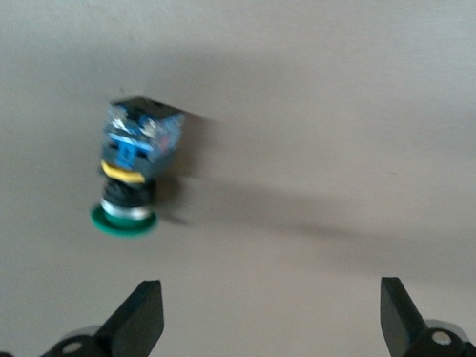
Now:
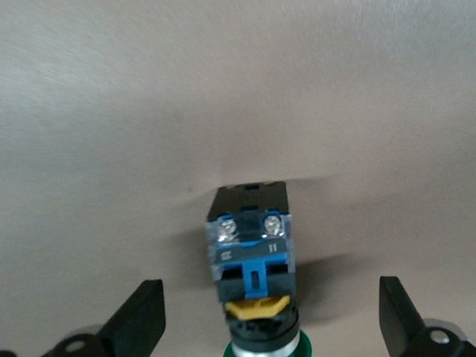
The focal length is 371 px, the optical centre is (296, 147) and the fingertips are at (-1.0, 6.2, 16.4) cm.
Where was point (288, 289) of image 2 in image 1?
[144, 170]
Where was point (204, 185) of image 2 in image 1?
[131, 91]
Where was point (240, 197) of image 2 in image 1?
[143, 103]
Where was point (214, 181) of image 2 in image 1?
[138, 91]
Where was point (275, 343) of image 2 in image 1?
[126, 204]
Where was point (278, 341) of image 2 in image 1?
[129, 204]
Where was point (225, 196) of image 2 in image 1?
[137, 100]
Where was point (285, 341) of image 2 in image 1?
[133, 206]
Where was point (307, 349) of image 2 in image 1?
[152, 225]
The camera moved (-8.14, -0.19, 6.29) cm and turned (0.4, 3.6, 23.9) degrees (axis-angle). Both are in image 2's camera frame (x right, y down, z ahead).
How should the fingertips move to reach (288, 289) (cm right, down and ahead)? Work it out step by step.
In image 1: (144, 170)
Lens distortion: small
Corrected for the turn = (144, 170) rotated by (-0.4, -3.6, -23.9) degrees = (140, 239)
Shift in x = 140 - 288 = -148 px
Pixels from centre = 140 - 296 = -156 px
Depth = (focal length · move right - pixels from centre · move ahead) / shift = (371 · (-8.14) - (-156) · 6.29) / (-148) = (-3019.94 - (-981.24)) / (-148) = -2038.7 / (-148) = 13.8 cm
Right of the camera = (x - centre x) · depth / focal length = (288 - 296) · 13.8 / 371 = -0.3 cm
Down from the camera = (y - centre y) · depth / focal length = (289 - 147) · 13.8 / 371 = 5.3 cm
Offset = (right, down, depth) - fingertips = (-0.3, 5.3, 13.8) - (-1.0, 6.2, 16.4) = (0.7, -0.9, -2.6) cm
Would the fingertips close on that exact spot? maybe
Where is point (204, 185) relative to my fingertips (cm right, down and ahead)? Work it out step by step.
In image 1: (131, 91)
Lens distortion: small
Corrected for the turn = (131, 91) rotated by (-0.4, -3.6, -23.9) degrees = (95, 171)
Shift in x = 95 - 204 = -109 px
Pixels from centre = 95 - 296 = -201 px
Depth = (focal length · move right - pixels from centre · move ahead) / shift = (371 · (-8.14) - (-201) · 6.29) / (-109) = (-3019.94 - (-1264.29)) / (-109) = -1755.65 / (-109) = 16.1 cm
Right of the camera = (x - centre x) · depth / focal length = (204 - 296) · 16.1 / 371 = -4.0 cm
Down from the camera = (y - centre y) · depth / focal length = (185 - 147) · 16.1 / 371 = 1.6 cm
Offset = (right, down, depth) - fingertips = (-4.0, 1.6, 16.1) - (-1.0, 6.2, 16.4) = (-3.0, -4.6, -0.3) cm
Would the fingertips close on that exact spot? no
